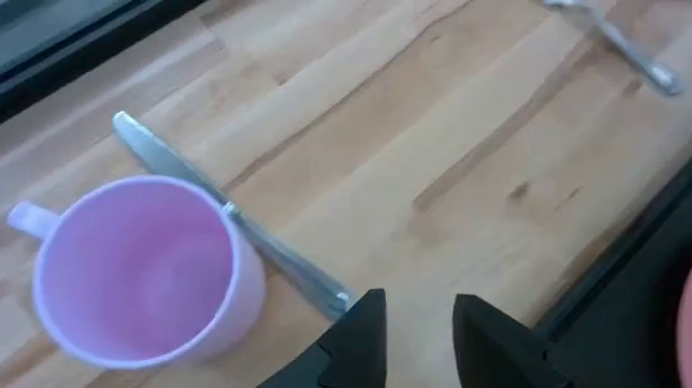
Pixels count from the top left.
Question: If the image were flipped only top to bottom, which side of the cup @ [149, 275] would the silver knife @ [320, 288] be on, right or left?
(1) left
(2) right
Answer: (2)

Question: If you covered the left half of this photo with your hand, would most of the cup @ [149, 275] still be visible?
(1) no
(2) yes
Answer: (1)

